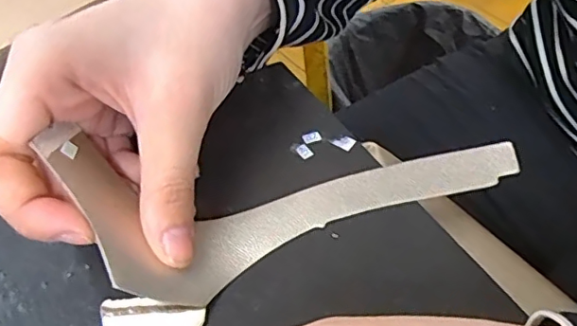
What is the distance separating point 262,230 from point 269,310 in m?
0.032

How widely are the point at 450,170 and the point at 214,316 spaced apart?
11.2 centimetres

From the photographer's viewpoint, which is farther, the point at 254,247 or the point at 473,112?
the point at 473,112

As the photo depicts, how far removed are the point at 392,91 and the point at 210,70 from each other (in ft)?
1.023

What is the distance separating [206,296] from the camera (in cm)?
19.2

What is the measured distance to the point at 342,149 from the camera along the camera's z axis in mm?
242

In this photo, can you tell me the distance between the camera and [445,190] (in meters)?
0.227

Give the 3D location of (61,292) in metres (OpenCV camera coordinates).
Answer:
(-0.080, 0.045, 0.197)

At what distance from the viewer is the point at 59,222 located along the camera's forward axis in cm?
17.1

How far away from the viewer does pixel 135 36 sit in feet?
0.633

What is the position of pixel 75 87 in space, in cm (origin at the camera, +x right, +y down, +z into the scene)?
(-7.0, -2.5, 18.5)

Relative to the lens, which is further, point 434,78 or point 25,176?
point 434,78

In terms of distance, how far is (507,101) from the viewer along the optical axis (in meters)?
0.425

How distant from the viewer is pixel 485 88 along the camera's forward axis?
438mm

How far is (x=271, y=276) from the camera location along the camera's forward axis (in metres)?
0.201

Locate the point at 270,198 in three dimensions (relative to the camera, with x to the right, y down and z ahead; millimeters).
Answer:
(-7, 14, 224)

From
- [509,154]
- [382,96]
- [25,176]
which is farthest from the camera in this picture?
[382,96]

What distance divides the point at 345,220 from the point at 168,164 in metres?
0.071

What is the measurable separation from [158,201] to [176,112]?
0.030m

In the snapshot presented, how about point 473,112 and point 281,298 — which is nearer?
point 281,298

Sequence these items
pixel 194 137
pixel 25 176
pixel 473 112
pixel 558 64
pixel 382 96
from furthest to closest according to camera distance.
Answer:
pixel 382 96 → pixel 473 112 → pixel 558 64 → pixel 194 137 → pixel 25 176

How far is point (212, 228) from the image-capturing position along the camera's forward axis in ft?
0.688

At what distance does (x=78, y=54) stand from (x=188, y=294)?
3.44 inches
